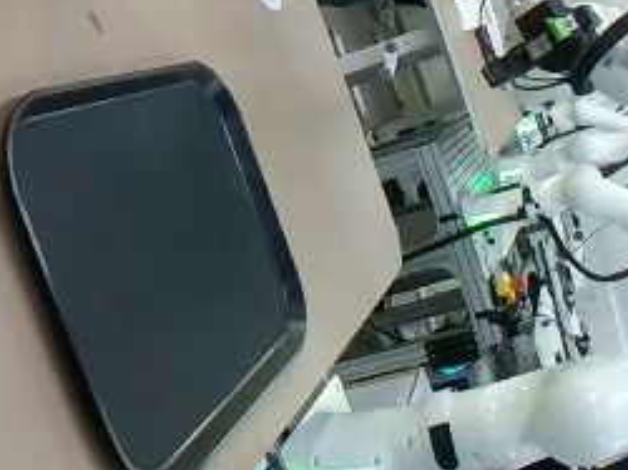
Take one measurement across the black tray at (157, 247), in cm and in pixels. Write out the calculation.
True span ≈ 26.4 cm
Edge pixels: (97, 82), (223, 437)
Span in pixels = √((223 − 97)² + (437 − 82)²) = 377 px
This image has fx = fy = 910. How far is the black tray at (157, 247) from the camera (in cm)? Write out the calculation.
Depth = focal length × true span ÷ span in pixels = 910 × 26.4 ÷ 377 = 63.7 cm
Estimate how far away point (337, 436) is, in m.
1.086
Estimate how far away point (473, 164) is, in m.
2.604
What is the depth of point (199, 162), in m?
0.737
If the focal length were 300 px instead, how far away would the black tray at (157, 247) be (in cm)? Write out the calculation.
Depth = focal length × true span ÷ span in pixels = 300 × 26.4 ÷ 377 = 21.0 cm
